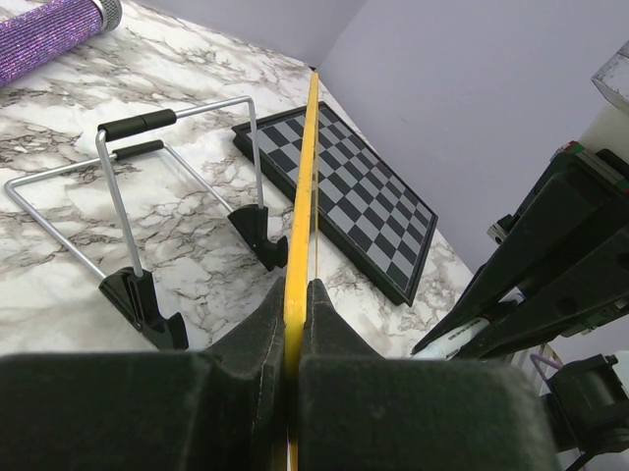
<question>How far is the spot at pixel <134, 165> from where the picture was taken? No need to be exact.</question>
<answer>around 14 inches</answer>
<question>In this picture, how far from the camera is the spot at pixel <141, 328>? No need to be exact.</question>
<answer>around 10 inches</answer>
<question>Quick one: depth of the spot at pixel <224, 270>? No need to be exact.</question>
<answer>around 14 inches</answer>
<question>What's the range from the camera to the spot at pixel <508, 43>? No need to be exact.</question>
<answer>around 27 inches</answer>
